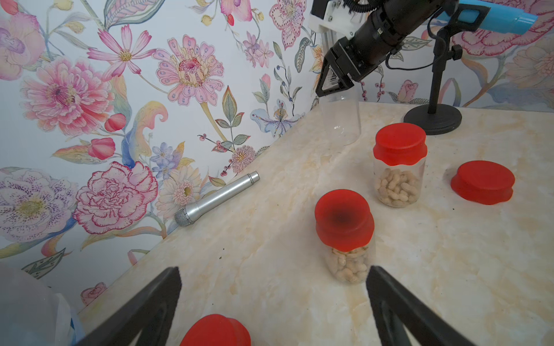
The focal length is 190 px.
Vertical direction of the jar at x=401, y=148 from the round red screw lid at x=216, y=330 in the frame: up
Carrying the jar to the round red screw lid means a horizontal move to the left in the frame.
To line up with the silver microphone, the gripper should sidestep left.
